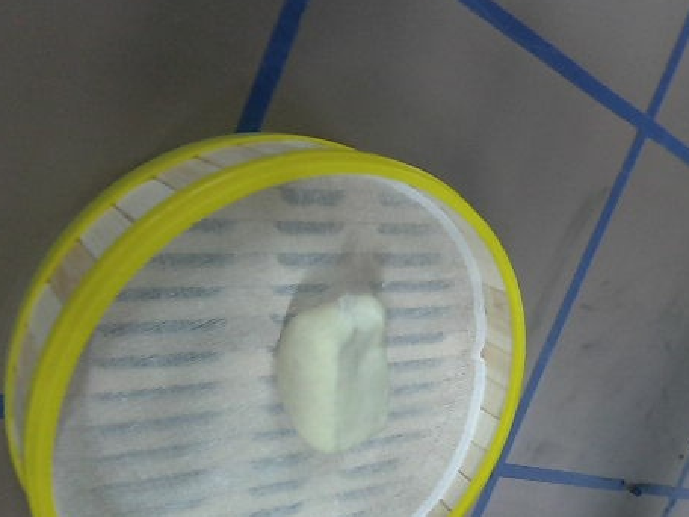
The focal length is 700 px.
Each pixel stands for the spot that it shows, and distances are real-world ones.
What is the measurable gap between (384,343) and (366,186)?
7.1 cm

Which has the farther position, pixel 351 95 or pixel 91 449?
pixel 351 95

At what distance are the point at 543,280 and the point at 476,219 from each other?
0.141 meters

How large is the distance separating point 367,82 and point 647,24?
0.625 feet

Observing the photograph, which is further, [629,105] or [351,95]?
[629,105]

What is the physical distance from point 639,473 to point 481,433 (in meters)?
0.272

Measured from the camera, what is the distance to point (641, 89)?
41.4 cm

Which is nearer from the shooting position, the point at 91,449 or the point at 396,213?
the point at 91,449

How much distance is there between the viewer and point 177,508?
0.288 m

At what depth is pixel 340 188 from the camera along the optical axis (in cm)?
28.0

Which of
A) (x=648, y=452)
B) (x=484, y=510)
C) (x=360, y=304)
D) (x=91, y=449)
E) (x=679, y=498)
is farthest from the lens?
(x=679, y=498)

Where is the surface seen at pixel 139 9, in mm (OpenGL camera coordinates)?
(-75, 92, -267)

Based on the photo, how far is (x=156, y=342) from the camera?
265 mm

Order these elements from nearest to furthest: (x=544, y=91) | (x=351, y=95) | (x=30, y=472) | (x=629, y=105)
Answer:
(x=30, y=472), (x=351, y=95), (x=544, y=91), (x=629, y=105)

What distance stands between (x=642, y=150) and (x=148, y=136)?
303 millimetres

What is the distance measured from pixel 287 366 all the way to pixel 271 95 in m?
0.114

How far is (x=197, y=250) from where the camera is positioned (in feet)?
0.862

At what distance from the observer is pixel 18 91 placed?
0.254 metres

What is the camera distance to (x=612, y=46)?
0.392 metres

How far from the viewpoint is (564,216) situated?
1.350 ft

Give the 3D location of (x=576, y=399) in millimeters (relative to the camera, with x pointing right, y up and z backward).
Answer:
(159, -97, -468)

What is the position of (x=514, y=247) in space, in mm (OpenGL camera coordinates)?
(98, 7, -398)

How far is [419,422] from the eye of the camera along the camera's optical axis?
333 millimetres
